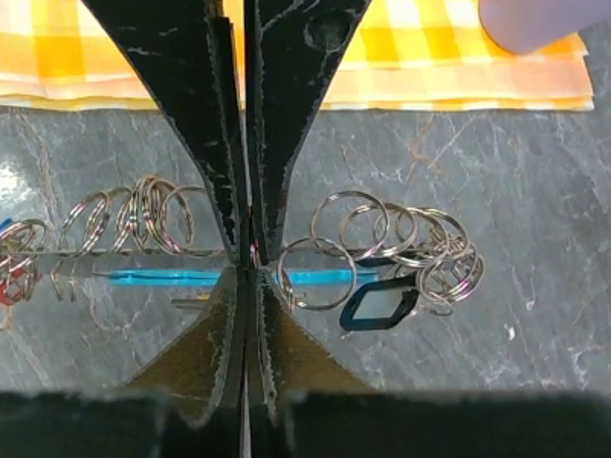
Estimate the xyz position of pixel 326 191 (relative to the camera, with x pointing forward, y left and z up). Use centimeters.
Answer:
(37.9, -1.2, 2.4)

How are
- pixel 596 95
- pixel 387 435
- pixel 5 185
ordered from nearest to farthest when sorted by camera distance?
pixel 387 435, pixel 5 185, pixel 596 95

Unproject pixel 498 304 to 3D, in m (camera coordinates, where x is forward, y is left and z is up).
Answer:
(0.411, -0.127, -0.050)

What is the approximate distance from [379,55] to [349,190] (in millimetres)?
98

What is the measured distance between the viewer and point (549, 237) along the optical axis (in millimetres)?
437

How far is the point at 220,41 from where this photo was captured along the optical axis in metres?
0.095

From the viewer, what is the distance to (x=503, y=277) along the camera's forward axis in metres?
0.416

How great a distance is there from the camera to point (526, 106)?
0.448 m

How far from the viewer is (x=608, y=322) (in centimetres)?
44.2

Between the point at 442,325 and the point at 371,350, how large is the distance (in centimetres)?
5.3

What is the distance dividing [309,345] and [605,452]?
6.7 centimetres

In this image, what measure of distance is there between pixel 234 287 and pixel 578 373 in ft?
1.192

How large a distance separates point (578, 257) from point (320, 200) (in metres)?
0.201

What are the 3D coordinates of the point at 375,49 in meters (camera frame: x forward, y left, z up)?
(0.406, -0.047, 0.122)

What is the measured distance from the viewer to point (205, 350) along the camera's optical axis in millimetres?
95

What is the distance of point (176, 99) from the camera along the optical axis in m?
0.102

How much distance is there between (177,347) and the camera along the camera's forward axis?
0.319 feet

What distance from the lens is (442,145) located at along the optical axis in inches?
16.46

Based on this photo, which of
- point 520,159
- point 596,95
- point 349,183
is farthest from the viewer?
point 596,95

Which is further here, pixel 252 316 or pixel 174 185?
pixel 174 185

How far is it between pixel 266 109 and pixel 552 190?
1.269ft

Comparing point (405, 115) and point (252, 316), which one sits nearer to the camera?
point (252, 316)
